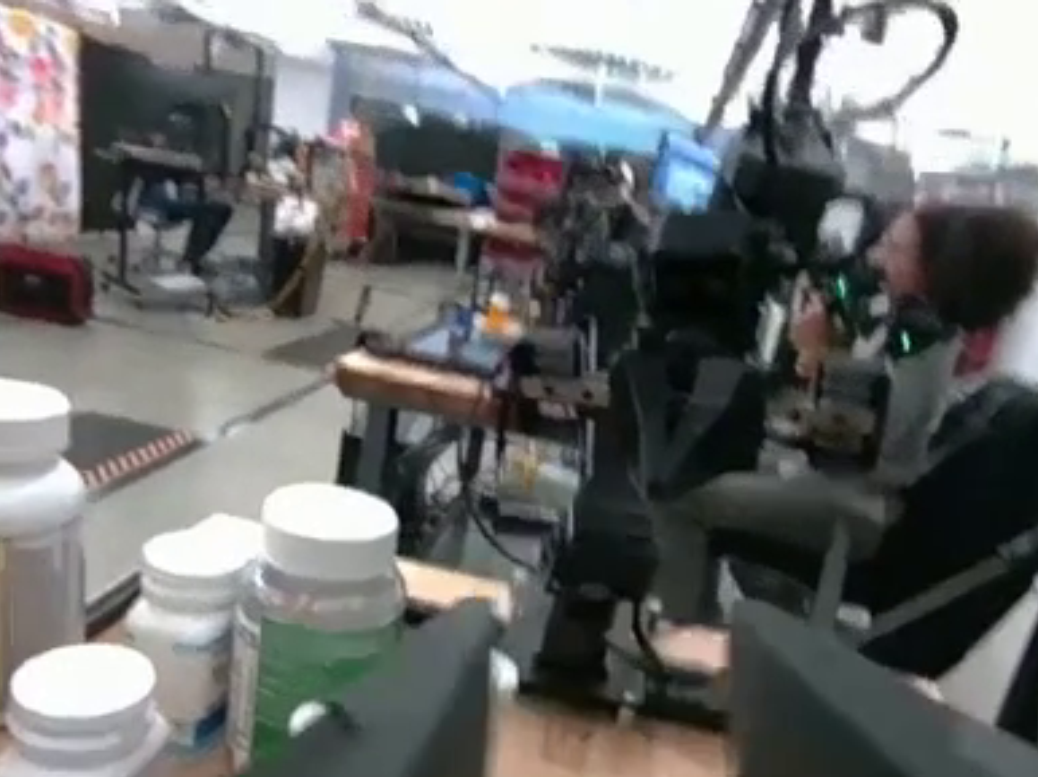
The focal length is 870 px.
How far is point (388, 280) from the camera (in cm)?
581.0
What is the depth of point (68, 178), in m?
5.332
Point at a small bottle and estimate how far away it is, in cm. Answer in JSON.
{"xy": [90, 729], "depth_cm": 24.8}
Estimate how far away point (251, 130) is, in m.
5.361
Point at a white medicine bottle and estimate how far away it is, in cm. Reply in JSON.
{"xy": [178, 622], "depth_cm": 33.4}
